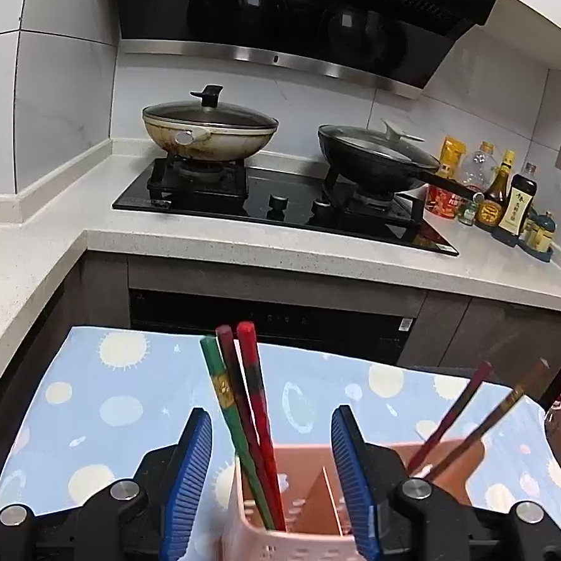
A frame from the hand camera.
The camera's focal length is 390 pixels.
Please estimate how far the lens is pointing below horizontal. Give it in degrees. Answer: 29 degrees
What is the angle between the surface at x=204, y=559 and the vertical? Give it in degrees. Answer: 90 degrees
